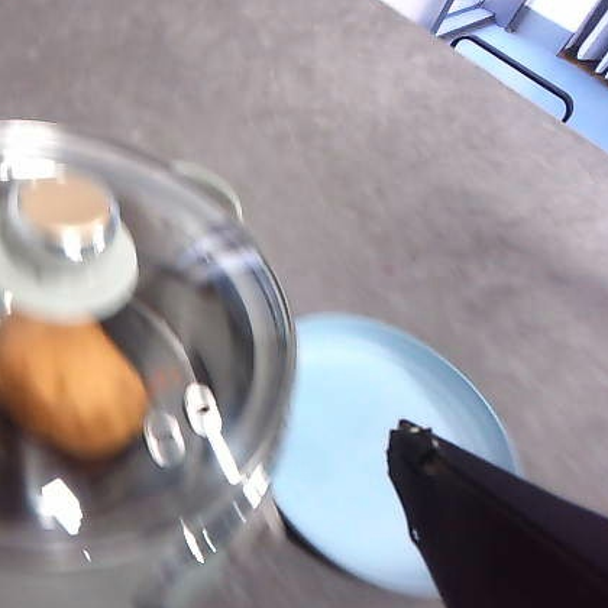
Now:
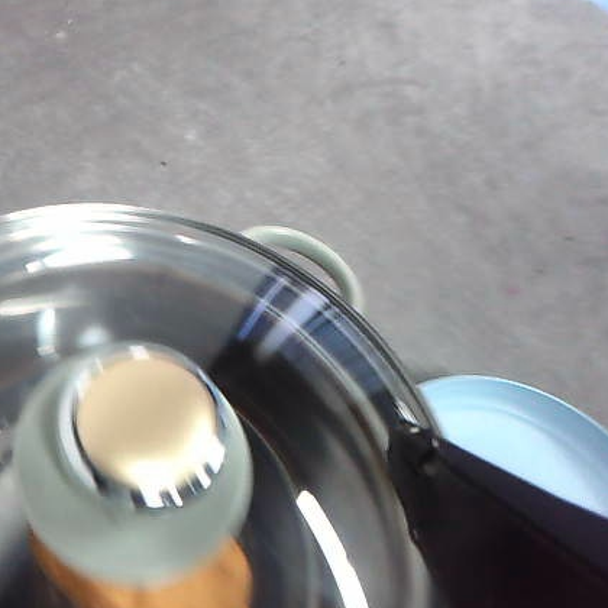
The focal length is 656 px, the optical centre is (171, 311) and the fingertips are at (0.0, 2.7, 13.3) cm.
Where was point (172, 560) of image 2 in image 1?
[73, 301]
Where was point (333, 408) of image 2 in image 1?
[209, 280]
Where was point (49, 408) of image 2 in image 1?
[4, 210]
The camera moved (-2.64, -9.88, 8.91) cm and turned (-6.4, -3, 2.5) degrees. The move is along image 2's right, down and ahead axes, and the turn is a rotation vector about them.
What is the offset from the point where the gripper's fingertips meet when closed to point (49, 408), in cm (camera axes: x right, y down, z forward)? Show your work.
In image 1: (4, 210)
Lens distortion: small
Without the rotation = (4, 210) rotated by (6.4, 3, -2.5) degrees = (31, 142)
Parallax in y = 142 - 408 = -266 px
Pixels from centre = 142 - 311 = -169 px
Depth = (focal length * move down - pixels from centre * move ahead) / parallax = (656 * (-9.88) - (-169) * 8.91) / (-266) = (-6481.28 - (-1505.79)) / (-266) = -4975.49 / (-266) = 18.7 cm
Right of the camera = (x - centre x) * depth / focal length = (49 - 171) * 18.7 / 656 = -3.5 cm
Down from the camera = (y - centre y) * depth / focal length = (408 - 311) * 18.7 / 656 = 2.8 cm
Offset = (right, down, depth) - fingertips = (-3.5, 2.8, 18.7) - (0.0, 2.7, 13.3) = (-3.5, 0.1, 5.4) cm
Is that point where the fingertips would close? no
